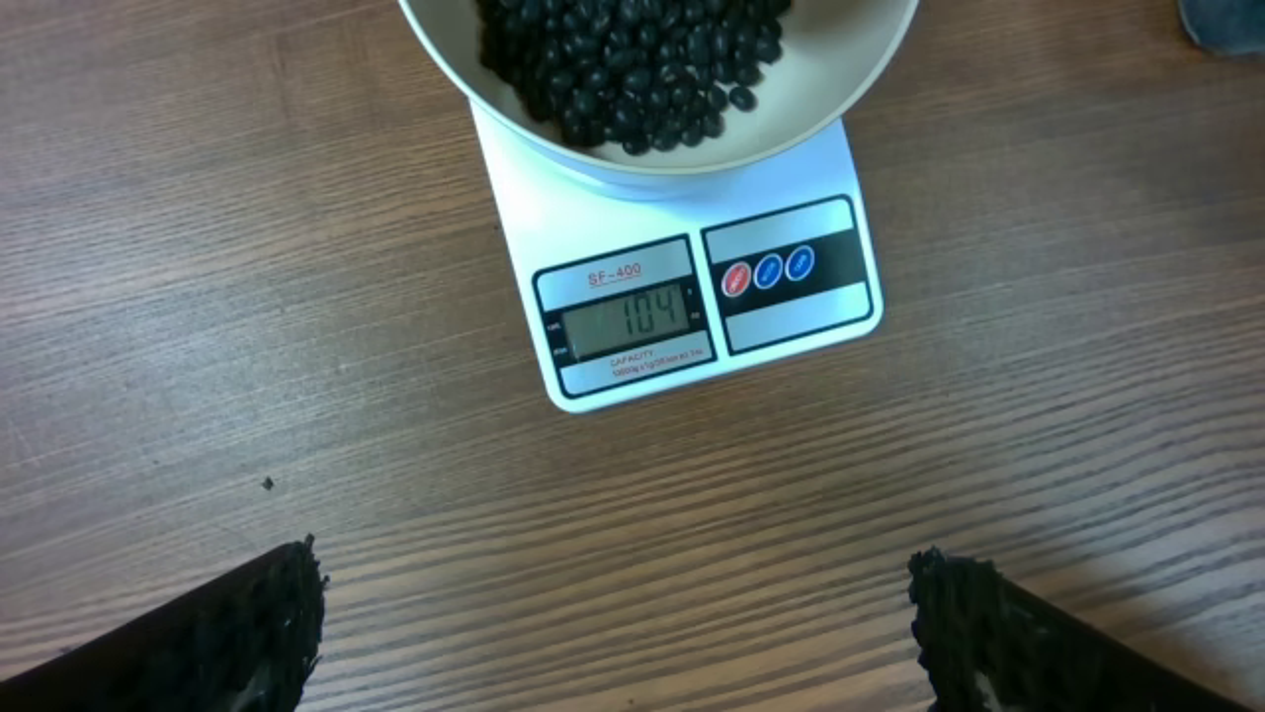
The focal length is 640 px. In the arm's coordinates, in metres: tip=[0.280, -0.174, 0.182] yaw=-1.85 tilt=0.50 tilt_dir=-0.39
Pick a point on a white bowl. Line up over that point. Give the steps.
White bowl: at (844, 32)
Going straight down, the gripper lands at: (604, 449)
Error right in the picture ≈ 0.080 m
Error up in the picture ≈ 0.153 m
Picture right, in the arm's axes = (cos(yaw), sin(yaw)) = (cos(-1.85), sin(-1.85)) = (-0.276, -0.961)
Picture up, in the arm's axes = (-sin(yaw), cos(yaw)) = (0.961, -0.276)
Move = error right × picture right + error up × picture up = 0.080 × (-0.276, -0.961) + 0.153 × (0.961, -0.276) = (0.125, -0.119) m
Target = tip + move = (0.280, -0.174) + (0.125, -0.119) = (0.405, -0.293) m
Distance to move = √(0.125² + (-0.119)²) = 0.173 m
Lined up before moving (within 0.02 m)? 0.173 ≥ 0.02, so no
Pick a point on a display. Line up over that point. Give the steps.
Display: at (639, 317)
Going straight down, the gripper lands at: (604, 449)
Error right in the picture ≈ 0.014 m
Error up in the picture ≈ 0.057 m
Picture right, in the arm's axes = (cos(yaw), sin(yaw)) = (cos(-1.85), sin(-1.85)) = (-0.276, -0.961)
Picture up, in the arm's axes = (-sin(yaw), cos(yaw)) = (0.961, -0.276)
Move = error right × picture right + error up × picture up = 0.014 × (-0.276, -0.961) + 0.057 × (0.961, -0.276) = (0.051, -0.029) m
Target = tip + move = (0.280, -0.174) + (0.051, -0.029) = (0.331, -0.203) m
Distance to move = √(0.051² + (-0.029)²) = 0.059 m
Lined up before moving (within 0.02 m)? 0.059 ≥ 0.02, so no
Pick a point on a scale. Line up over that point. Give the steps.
Scale: at (700, 277)
Going straight down, the gripper lands at: (604, 449)
Error right in the picture ≈ 0.039 m
Error up in the picture ≈ 0.075 m
Picture right, in the arm's axes = (cos(yaw), sin(yaw)) = (cos(-1.85), sin(-1.85)) = (-0.276, -0.961)
Picture up, in the arm's axes = (-sin(yaw), cos(yaw)) = (0.961, -0.276)
Move = error right × picture right + error up × picture up = 0.039 × (-0.276, -0.961) + 0.075 × (0.961, -0.276) = (0.061, -0.058) m
Target = tip + move = (0.280, -0.174) + (0.061, -0.058) = (0.341, -0.232) m
Distance to move = √(0.061² + (-0.058)²) = 0.084 m
Lined up before moving (within 0.02 m)? 0.084 ≥ 0.02, so no
